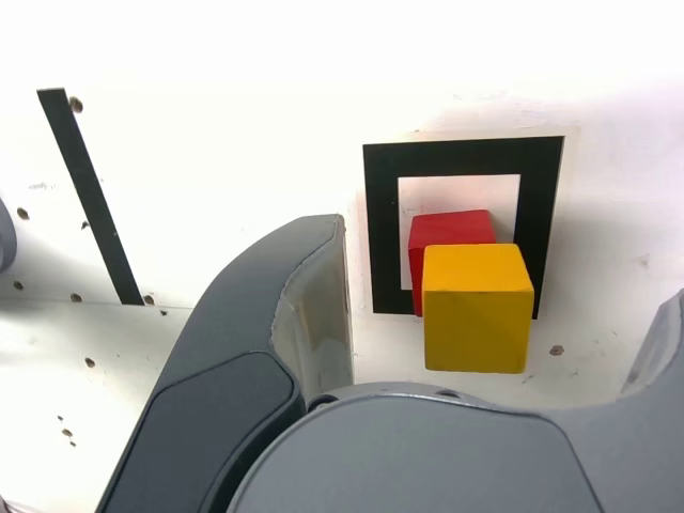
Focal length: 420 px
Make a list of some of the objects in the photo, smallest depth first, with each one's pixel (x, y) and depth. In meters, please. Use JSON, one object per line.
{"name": "yellow cube", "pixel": [478, 299], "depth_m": 0.159}
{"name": "red cube", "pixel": [469, 227], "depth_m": 0.207}

